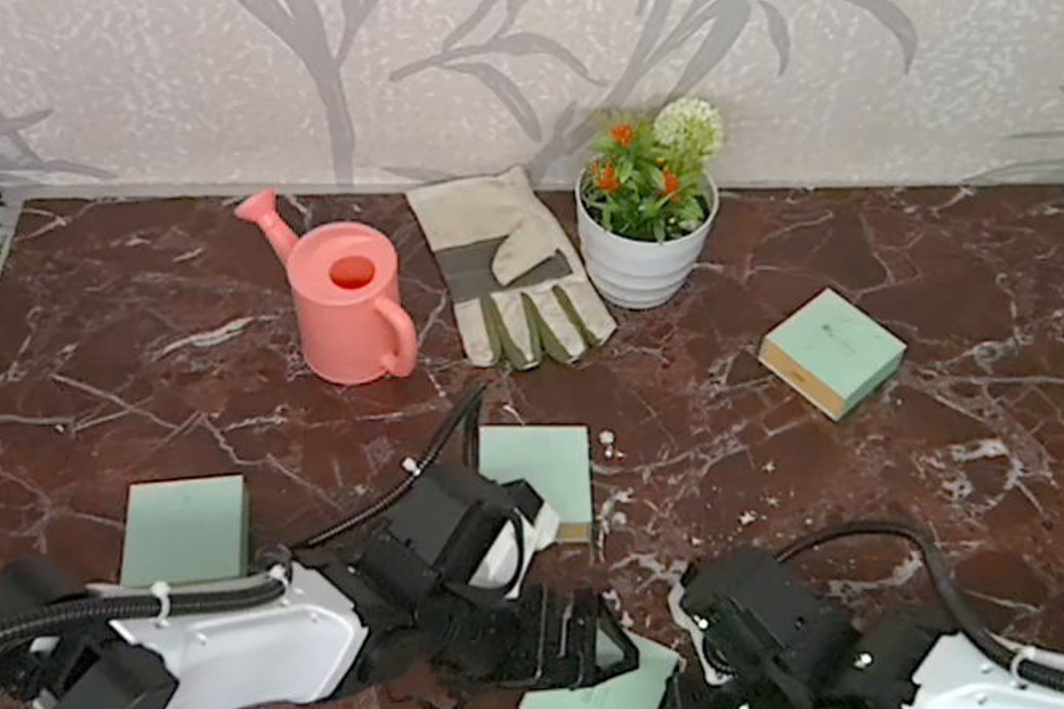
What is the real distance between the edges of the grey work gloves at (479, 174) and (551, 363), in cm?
24.3
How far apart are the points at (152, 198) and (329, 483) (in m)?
0.421
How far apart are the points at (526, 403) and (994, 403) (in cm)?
42.7
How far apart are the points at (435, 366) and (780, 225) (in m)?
0.394
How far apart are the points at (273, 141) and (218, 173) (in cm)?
8.1
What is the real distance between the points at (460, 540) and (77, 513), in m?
0.430
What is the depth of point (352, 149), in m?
1.241
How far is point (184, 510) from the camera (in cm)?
96.2
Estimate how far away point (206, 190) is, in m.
1.264
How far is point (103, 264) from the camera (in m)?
1.177
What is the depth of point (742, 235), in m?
1.208
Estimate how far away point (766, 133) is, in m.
1.220
